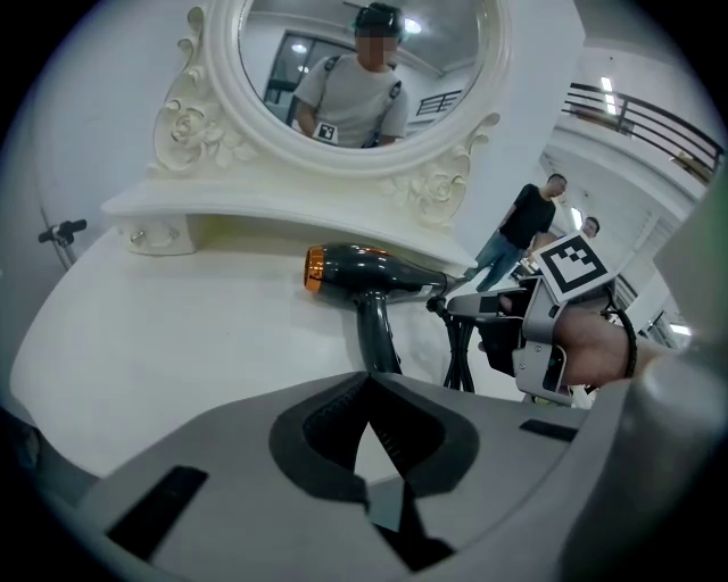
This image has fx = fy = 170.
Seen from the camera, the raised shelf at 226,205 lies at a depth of 17.6 centimeters.
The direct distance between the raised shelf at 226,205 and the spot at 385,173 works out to 27.1 centimeters.
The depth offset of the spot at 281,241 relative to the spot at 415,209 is -7.2 centimeters.
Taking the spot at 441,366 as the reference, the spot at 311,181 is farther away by 4.3 centimeters.
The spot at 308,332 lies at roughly 20.0 centimeters from the camera.
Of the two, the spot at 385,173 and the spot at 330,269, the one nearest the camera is the spot at 330,269.
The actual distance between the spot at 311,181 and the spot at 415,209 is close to 23.5 centimeters.
